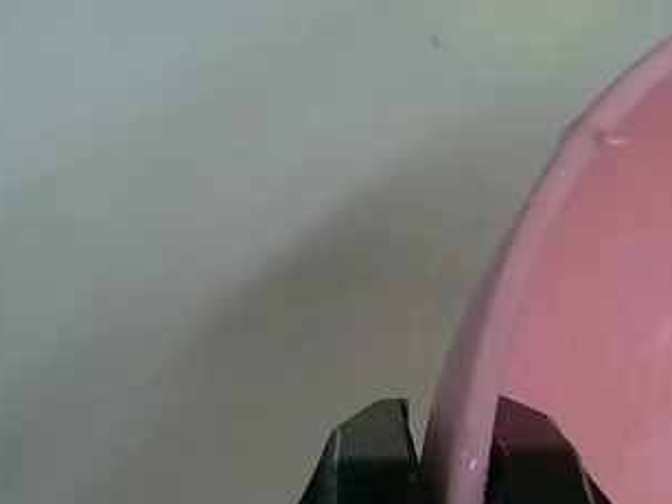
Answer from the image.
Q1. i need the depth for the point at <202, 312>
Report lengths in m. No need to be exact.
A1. 0.17 m

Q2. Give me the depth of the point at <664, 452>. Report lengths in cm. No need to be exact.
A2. 13 cm

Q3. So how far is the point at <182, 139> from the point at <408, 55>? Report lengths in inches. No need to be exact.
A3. 2 in

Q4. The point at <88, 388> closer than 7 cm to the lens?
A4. no

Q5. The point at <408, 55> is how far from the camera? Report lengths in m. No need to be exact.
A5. 0.21 m

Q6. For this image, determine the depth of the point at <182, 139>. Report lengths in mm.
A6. 189 mm

